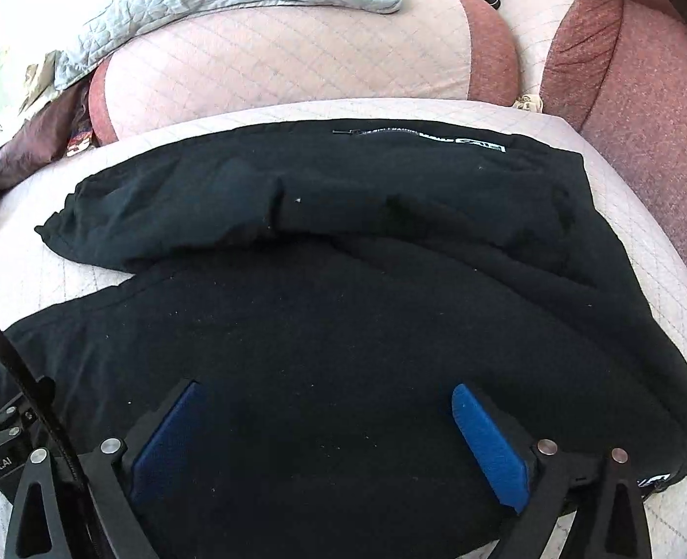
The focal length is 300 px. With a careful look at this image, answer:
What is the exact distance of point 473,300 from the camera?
12.9 cm

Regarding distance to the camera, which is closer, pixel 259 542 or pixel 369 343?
pixel 259 542

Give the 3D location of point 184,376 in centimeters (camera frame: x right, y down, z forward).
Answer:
(-7.5, 4.5, 12.4)

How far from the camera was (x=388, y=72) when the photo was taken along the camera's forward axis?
1.196ft

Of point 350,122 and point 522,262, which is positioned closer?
point 522,262

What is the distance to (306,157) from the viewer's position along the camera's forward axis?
0.728 ft

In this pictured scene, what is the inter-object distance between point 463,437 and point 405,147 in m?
0.205

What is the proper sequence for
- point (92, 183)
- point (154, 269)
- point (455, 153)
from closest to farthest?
point (154, 269), point (455, 153), point (92, 183)

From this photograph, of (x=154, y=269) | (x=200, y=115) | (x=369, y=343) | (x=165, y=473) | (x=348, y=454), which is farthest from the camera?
(x=200, y=115)

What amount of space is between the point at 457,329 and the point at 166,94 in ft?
1.778

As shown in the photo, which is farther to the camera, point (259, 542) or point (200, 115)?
point (200, 115)

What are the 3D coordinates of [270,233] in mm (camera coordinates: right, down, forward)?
(-37, -23, 147)

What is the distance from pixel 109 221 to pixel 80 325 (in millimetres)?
91

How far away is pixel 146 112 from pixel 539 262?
1.950 ft

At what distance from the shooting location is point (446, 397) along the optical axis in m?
0.109

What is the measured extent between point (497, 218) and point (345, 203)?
79 mm

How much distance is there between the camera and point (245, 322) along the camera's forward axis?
0.458 ft

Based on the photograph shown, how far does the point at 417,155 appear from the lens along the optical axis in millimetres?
201

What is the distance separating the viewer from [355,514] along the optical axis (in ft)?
0.274

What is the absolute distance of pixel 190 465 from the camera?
95 mm

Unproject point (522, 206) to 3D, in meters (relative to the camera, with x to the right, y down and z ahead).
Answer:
(0.096, -0.040, 0.137)

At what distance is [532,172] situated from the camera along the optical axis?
0.148 m

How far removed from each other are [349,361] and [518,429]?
0.241 feet
